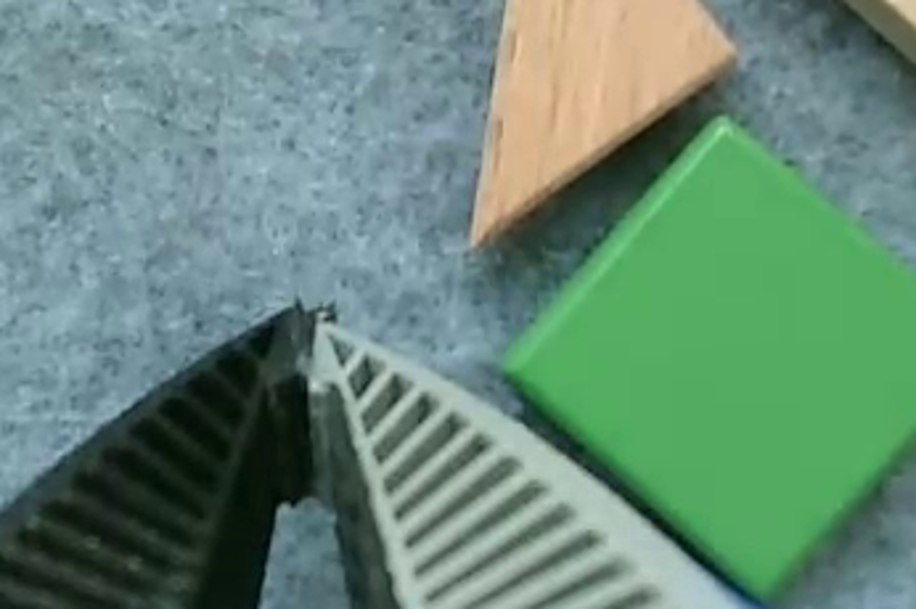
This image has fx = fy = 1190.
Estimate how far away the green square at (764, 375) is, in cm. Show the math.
Physical span ≈ 3.4 cm
Edges: (604, 236), (882, 477)
Span in pixels = √((882 - 604)² + (477 - 236)²) = 368 px
Distance from the camera = focal length · physical span / span in pixels = 1190 · 3.4 / 368 = 11.0 cm
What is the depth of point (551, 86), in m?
0.120
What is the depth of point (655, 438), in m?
0.116
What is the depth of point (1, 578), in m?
0.090
